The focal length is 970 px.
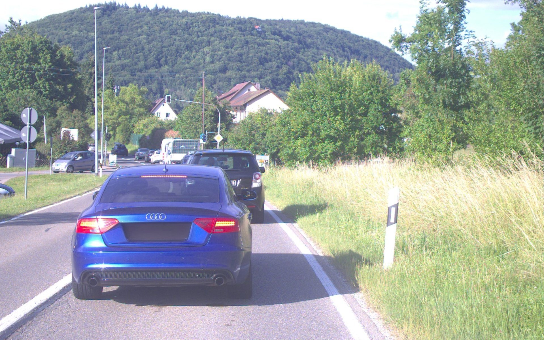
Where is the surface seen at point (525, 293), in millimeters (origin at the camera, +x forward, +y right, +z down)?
(9100, 2392, 1185)

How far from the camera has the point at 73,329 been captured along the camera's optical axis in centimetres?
850

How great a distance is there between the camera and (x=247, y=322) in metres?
8.86

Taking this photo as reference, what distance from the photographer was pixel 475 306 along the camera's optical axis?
26.6ft

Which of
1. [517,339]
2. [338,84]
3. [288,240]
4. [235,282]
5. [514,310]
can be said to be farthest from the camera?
[338,84]

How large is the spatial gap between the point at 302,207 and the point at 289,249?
9.30m

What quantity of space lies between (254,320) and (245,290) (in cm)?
87

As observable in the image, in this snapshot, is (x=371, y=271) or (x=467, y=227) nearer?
(x=371, y=271)

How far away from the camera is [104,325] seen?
8.63 meters

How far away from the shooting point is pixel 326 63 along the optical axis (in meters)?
53.8

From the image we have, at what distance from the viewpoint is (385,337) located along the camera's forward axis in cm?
804

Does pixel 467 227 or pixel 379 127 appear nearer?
pixel 467 227

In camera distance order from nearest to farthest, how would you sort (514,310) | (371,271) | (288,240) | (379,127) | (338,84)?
(514,310), (371,271), (288,240), (338,84), (379,127)

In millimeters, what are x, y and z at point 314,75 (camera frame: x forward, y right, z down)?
(54452, 2465, -5072)

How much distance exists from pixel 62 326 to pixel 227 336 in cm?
159

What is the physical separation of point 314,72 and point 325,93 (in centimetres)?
189

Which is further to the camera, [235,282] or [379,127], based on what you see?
[379,127]

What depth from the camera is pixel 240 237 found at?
359 inches

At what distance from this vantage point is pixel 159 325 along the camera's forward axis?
852 centimetres

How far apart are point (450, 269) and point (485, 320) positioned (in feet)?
9.19

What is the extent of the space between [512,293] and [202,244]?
3.00 m

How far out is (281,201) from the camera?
28.9m

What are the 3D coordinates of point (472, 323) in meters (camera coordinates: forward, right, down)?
(7.59, 1.58, 1.21)
